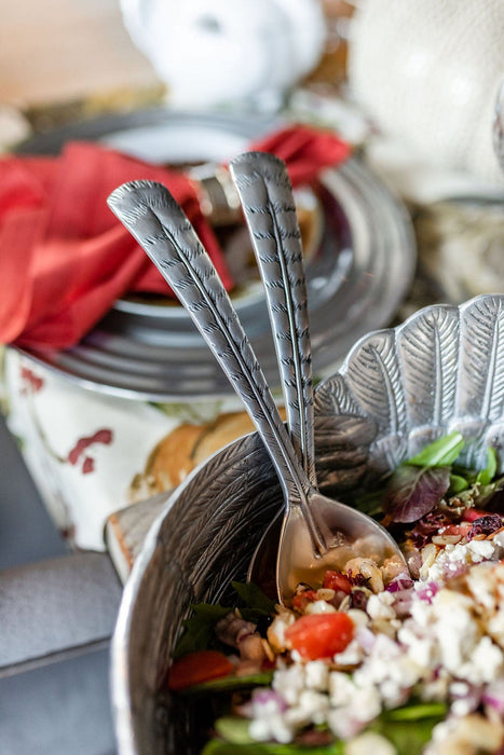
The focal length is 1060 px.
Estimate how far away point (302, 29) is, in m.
0.904
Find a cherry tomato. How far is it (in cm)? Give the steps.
Location: (198, 669)
Opposite edges: (168, 677), (229, 660)
Size in the image = √((229 - 168)² + (677 - 660)²) = 63 px
Physical size ≈ 3.1 cm
Depth = focal length × physical size / size in the image = 1060 × 3.1 / 63 = 52.2 cm
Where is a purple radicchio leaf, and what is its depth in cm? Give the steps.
Location: (414, 492)
Opposite edges: (385, 512), (449, 467)
Size in the image = √((449 - 385)² + (512 - 467)²) = 78 px
Physical size ≈ 4.4 cm
Depth = focal length × physical size / size in the image = 1060 × 4.4 / 78 = 59.8 cm
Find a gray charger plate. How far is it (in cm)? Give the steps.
Location: (332, 276)
Opposite edges: (25, 351), (410, 231)
Size in the image = √((410 - 25)² + (351 - 231)²) = 403 px
Physical size ≈ 29.1 cm
Depth = focal length × physical size / size in the image = 1060 × 29.1 / 403 = 76.5 cm
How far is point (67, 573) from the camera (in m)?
0.660
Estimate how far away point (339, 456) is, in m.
0.604
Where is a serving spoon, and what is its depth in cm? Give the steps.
Location: (284, 311)
Opposite edges: (268, 592), (271, 155)
Size in the image = √((271 - 268)² + (592 - 155)²) = 437 px
Physical size ≈ 22.6 cm
Depth = focal length × physical size / size in the image = 1060 × 22.6 / 437 = 54.8 cm
